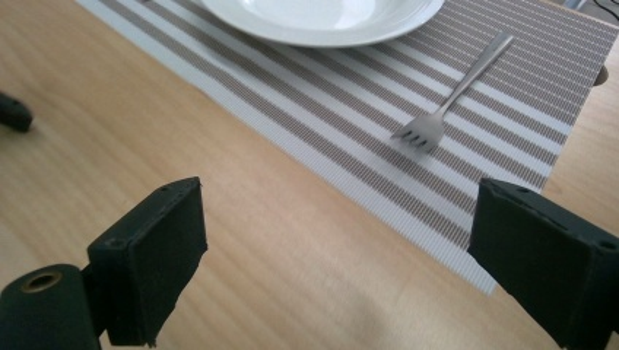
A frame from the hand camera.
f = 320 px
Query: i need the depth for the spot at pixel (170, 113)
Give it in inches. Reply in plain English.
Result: From where the picture was taken, the spot at pixel (170, 113) is about 8.8 inches away.
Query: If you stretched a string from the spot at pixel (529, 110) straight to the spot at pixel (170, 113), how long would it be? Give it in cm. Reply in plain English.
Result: Going straight from the spot at pixel (529, 110) to the spot at pixel (170, 113) covers 26.2 centimetres.
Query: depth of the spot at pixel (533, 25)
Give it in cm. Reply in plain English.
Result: The spot at pixel (533, 25) is at a depth of 28.9 centimetres.
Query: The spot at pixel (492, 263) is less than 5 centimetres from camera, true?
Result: no
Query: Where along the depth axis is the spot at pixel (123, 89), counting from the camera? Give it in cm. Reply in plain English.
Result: From the lens, the spot at pixel (123, 89) is about 23.4 centimetres away.
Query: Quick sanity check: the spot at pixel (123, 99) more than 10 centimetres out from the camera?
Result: yes
